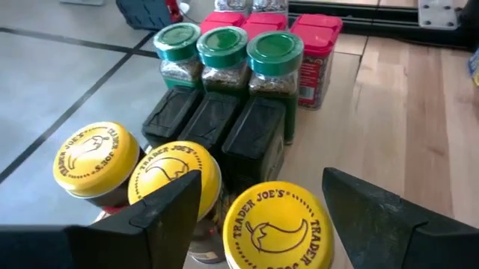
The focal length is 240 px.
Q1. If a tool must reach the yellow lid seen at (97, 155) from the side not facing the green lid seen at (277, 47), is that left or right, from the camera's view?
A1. Left.

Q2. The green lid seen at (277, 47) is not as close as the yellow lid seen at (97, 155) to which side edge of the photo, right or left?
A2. Left.

